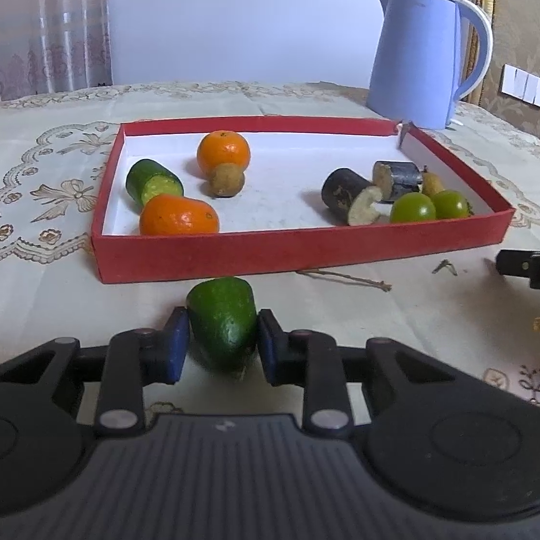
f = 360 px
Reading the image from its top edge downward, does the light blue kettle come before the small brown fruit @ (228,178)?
yes

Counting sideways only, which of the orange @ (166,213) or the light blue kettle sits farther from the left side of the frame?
the light blue kettle

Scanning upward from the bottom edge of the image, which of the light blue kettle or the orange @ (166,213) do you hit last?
the light blue kettle

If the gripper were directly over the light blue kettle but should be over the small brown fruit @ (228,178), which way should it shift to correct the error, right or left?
left

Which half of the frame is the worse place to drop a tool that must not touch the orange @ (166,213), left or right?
left

